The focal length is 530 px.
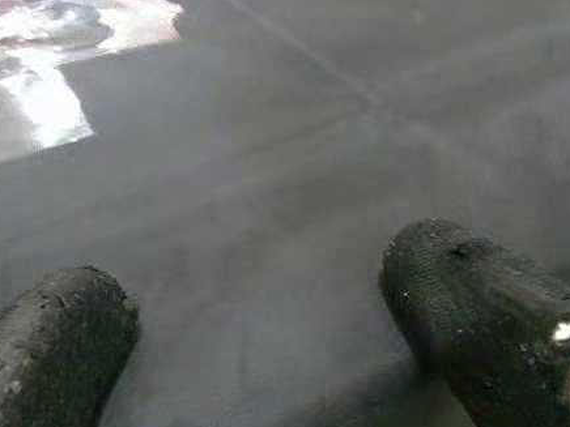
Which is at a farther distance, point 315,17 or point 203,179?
point 315,17

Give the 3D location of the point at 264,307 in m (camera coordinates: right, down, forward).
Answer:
(-0.004, 0.019, 0.106)

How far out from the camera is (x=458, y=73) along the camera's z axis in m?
0.180

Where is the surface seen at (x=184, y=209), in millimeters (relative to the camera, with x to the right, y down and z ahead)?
(-25, -1, 129)

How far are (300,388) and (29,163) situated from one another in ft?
0.302

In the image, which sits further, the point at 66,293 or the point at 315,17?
the point at 315,17

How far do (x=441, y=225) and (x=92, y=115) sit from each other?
105 millimetres

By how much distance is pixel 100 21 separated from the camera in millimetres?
192

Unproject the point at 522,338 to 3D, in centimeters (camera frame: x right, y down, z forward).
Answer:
(3.0, 1.6, 6.8)

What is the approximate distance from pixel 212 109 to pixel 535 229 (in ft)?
0.304

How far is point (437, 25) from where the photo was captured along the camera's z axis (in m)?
0.203

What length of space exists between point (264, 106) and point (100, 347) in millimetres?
96

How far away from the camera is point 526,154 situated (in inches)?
6.04

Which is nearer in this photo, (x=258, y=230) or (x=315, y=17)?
(x=258, y=230)

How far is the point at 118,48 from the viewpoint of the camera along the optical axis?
0.589 feet

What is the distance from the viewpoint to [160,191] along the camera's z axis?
0.132 meters

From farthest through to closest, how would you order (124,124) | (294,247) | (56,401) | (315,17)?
(315,17)
(124,124)
(294,247)
(56,401)

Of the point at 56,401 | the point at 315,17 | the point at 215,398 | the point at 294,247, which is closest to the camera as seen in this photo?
the point at 56,401

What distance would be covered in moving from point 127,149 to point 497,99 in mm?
114

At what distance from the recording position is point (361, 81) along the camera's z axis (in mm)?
174

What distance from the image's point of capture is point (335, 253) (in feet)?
0.373

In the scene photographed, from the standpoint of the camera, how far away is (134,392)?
93mm

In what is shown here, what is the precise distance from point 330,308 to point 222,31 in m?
0.123
